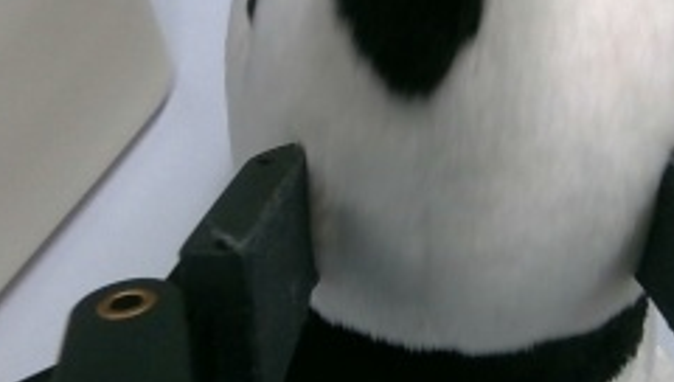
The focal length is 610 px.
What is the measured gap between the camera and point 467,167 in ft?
0.309

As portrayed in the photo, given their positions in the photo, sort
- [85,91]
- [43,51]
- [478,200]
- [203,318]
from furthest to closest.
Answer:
[85,91] → [43,51] → [478,200] → [203,318]

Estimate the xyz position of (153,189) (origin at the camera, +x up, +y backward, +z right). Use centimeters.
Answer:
(0.1, -29.9, -8.4)

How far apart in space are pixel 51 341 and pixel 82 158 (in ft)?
0.247

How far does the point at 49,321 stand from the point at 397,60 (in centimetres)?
22.9

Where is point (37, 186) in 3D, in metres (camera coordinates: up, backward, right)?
(0.002, -0.262, -0.118)

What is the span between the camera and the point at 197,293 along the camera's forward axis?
0.253 ft

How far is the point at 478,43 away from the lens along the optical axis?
0.291ft

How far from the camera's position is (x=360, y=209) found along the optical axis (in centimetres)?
10.3

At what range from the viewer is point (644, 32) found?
0.102 m

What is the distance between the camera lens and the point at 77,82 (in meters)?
0.257

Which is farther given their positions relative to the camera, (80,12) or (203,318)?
(80,12)

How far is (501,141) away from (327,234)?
35 millimetres

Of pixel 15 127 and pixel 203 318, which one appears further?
pixel 15 127

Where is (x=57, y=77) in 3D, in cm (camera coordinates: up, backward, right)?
(4.4, -24.6, -10.5)

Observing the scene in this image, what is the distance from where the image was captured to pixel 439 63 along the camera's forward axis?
0.091 m

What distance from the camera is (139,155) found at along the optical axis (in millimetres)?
309

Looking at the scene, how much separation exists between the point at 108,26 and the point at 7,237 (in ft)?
0.301

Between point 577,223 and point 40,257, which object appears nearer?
point 577,223

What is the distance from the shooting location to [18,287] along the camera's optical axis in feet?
0.918

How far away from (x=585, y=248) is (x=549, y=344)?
0.022 meters

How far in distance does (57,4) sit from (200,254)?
19.2 centimetres

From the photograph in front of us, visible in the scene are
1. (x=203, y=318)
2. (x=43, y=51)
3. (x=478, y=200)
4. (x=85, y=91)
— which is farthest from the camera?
(x=85, y=91)
